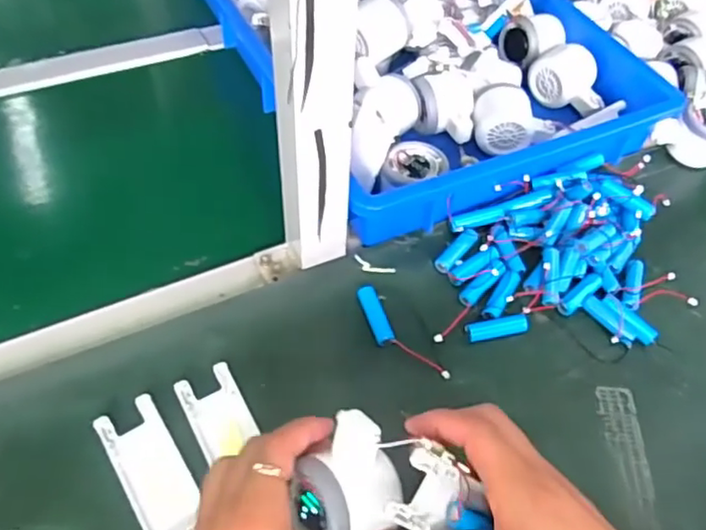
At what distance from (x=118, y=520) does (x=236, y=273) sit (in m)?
0.20

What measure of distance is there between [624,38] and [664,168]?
18.3cm

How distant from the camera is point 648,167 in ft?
2.14

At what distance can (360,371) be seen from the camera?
476 mm

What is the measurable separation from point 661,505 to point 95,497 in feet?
1.27

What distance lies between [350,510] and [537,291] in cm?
26.1

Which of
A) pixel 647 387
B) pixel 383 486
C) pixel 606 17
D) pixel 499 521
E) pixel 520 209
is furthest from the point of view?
pixel 606 17

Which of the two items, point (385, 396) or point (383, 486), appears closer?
point (383, 486)

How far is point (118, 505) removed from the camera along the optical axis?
0.41 meters

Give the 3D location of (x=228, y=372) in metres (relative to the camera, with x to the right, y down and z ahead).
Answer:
(-0.091, 0.080, 0.467)

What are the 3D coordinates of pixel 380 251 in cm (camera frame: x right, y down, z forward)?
(2.5, -1.2, 53.9)

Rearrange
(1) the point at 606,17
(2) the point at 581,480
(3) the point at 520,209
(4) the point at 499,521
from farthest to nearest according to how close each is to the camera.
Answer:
(1) the point at 606,17 → (3) the point at 520,209 → (2) the point at 581,480 → (4) the point at 499,521

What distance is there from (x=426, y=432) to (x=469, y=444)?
2.5 centimetres

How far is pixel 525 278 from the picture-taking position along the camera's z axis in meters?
0.53

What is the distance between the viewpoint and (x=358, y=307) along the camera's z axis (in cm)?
50.2

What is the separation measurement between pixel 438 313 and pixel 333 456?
192 millimetres

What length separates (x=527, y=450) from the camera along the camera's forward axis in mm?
325

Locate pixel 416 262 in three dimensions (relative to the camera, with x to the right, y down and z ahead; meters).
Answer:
(0.056, -0.002, 0.536)

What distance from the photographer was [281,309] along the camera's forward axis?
494 mm

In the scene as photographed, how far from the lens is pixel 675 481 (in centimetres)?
43.6

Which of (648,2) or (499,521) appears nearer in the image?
(499,521)

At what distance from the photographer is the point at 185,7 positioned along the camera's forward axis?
1049 mm

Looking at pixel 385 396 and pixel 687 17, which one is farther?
pixel 687 17
